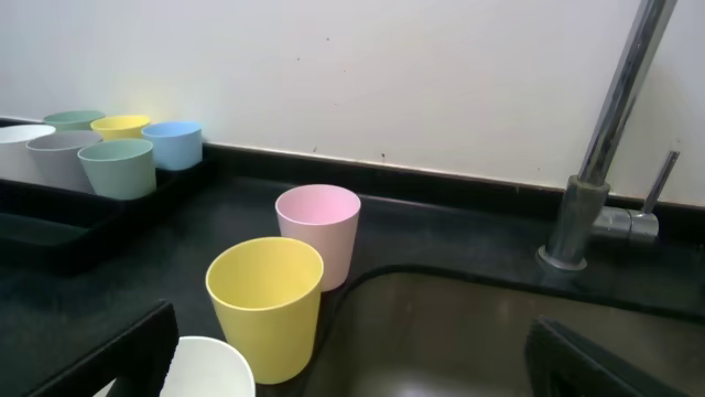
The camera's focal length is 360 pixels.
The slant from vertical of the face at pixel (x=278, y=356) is 3 deg.
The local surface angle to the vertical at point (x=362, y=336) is 88 deg.
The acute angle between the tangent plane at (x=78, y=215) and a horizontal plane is 88 deg.
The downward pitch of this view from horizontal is 28 deg.
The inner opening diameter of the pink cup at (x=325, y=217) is 0.07 meters.
